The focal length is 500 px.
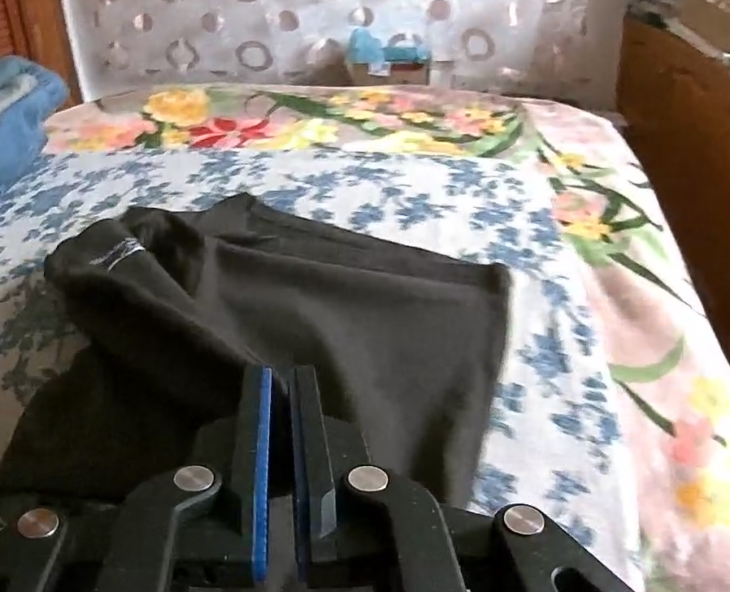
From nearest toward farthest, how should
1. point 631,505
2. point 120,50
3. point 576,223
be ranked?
1. point 631,505
2. point 576,223
3. point 120,50

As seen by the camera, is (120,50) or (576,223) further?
(120,50)

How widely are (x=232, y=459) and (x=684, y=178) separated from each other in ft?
5.802

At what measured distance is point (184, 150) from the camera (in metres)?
0.481

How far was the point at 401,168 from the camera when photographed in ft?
1.462

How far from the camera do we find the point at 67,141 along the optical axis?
100.0 centimetres

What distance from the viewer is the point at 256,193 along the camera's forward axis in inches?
16.25

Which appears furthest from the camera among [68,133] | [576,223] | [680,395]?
[68,133]

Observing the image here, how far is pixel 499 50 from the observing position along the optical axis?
1814 mm

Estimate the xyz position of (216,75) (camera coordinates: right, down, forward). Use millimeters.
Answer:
(-627, -966, 1987)

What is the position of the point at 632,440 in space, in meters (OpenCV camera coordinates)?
(0.325, 0.174, 0.525)

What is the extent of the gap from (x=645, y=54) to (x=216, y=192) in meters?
1.887

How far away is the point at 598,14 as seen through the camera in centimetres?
166.7

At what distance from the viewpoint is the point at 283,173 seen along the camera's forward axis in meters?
0.440

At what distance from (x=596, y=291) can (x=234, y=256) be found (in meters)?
0.608

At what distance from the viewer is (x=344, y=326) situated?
0.936 feet

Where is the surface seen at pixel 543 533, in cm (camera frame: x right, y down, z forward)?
(3.0, 3.8, 7.1)

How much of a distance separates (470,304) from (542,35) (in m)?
1.893

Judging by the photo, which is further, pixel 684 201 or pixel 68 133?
pixel 684 201

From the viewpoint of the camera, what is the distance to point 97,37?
1.850m

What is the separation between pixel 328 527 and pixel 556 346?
0.244m

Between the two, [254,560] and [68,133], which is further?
[68,133]

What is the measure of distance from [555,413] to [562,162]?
36.81 inches
